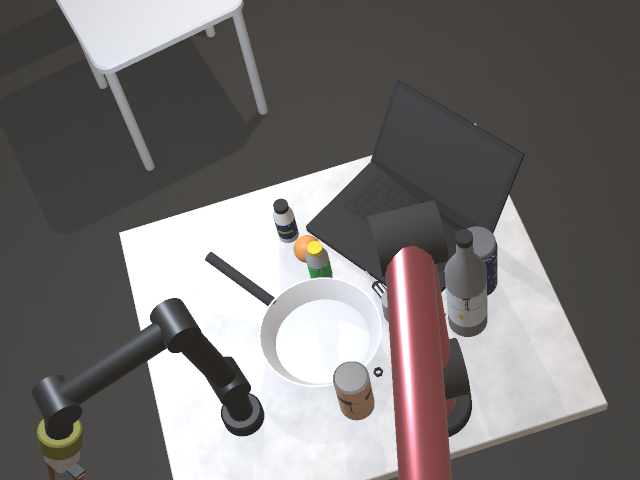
From the camera, how far is the laptop @ 421,172? Tell me briefly.
Approximately 7.8 feet.
Distance to point 363,249 exceeds distance to point 53,417 by how much? Answer in a sentence.
I'd say 1.7 feet.
From where the camera stands, is point 617,373 or the bottle @ 318,261 closer? Tell me briefly.
Looks like the bottle @ 318,261.
how much further is point 9,185 than point 245,397 from the cam
Tell me briefly.
Close to 4.4 feet.
Along the viewing direction, how far away is the can @ 354,390? Answer in a sentence.
Its depth is about 6.7 feet.
Can you tell how far point 342,346 is from the camera? Tell me briefly.
About 7.3 feet from the camera.
Could you estimate how far point 366,381 is from the camera? Answer in a sentence.
I'd say 6.7 feet.
